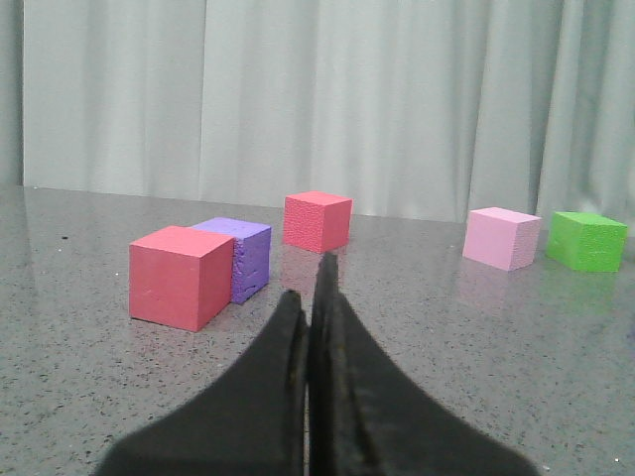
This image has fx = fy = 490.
Q1. Estimate the camera's range to the spot at [130, 90]. [cm] Format: JSON
A1. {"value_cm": 77.5}

Q2. Which has the larger depth value, the spot at [508, 329] or the spot at [186, 180]? Format: JSON
A2. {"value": "spot at [186, 180]"}

Q3. farther from camera: the spot at [65, 184] or the spot at [53, 308]? Format: JSON
A3. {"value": "spot at [65, 184]"}

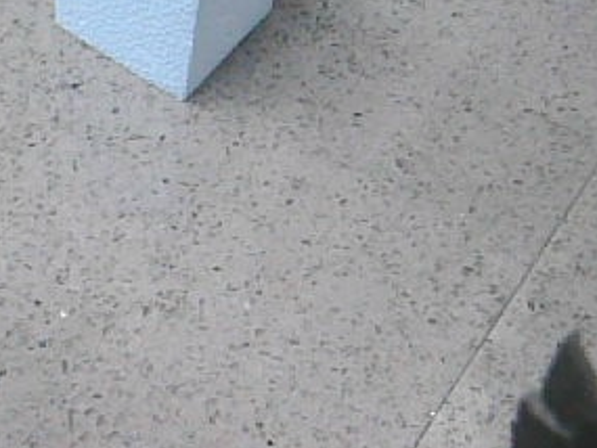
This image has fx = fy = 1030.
Q4. Estimate the camera's range to the spot at [210, 199]. [cm] Format: JSON
A4. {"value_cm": 34.8}

Q5. Which has the larger depth value, the spot at [463, 86] or the spot at [501, 367]? Format: JSON
A5. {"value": "spot at [463, 86]"}

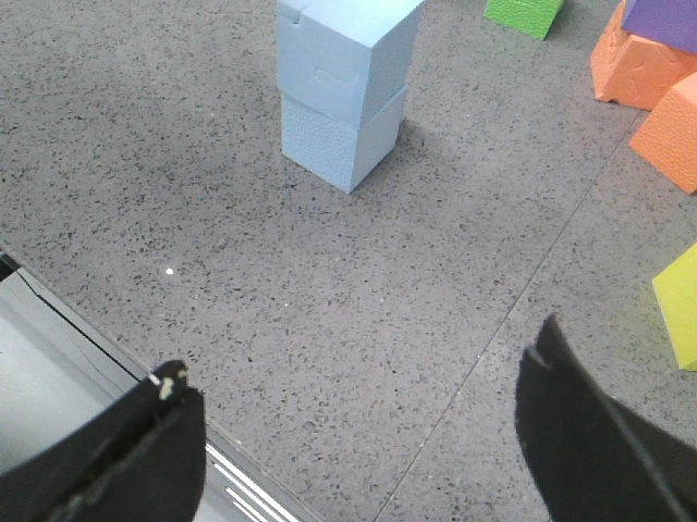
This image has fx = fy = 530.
Q6. Estimate the camera's range to the spot at [541, 39]. [cm] Format: JSON
A6. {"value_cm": 49.1}

Q7. Which has the larger depth value, the spot at [209, 166] or the spot at [50, 483]? Format: JSON
A7. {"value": "spot at [209, 166]"}

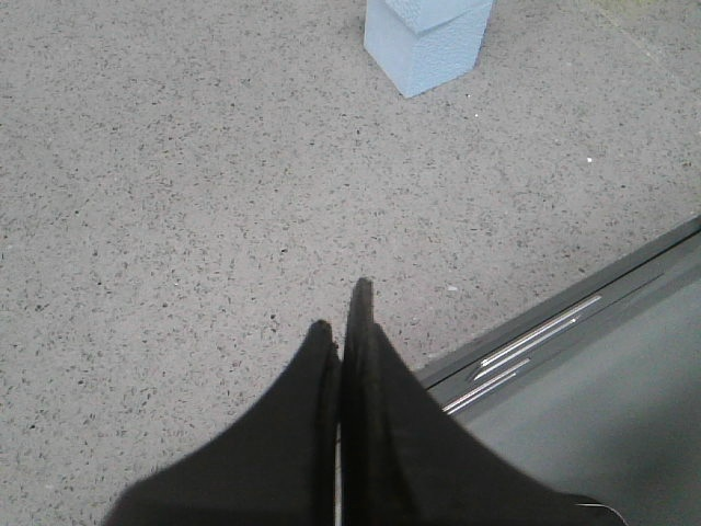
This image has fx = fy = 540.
Q8. Estimate the camera's range to the spot at [308, 191]. [cm] Format: JSON
A8. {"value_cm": 34.3}

Q9. Which has the larger depth value, the spot at [667, 104] or the spot at [324, 400]? Format: JSON
A9. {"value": "spot at [667, 104]"}

